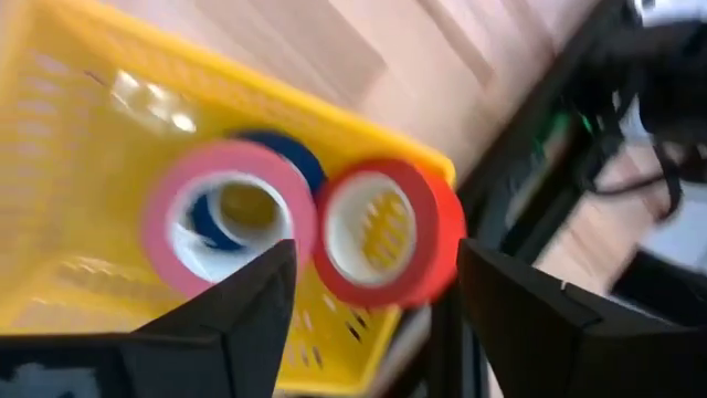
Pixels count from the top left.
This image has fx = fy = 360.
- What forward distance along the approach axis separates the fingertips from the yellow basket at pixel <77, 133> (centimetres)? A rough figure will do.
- around 5cm
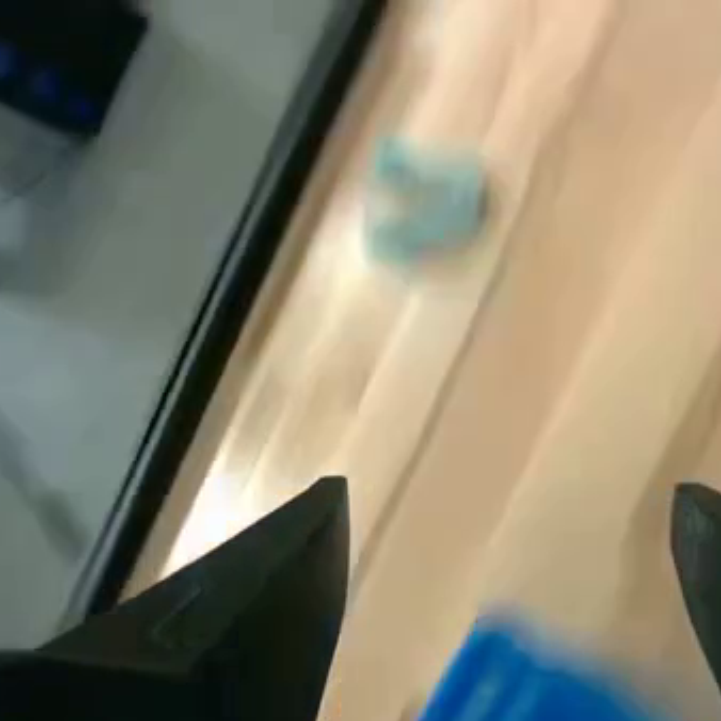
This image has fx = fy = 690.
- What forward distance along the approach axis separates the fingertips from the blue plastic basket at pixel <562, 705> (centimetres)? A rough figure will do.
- around 10cm
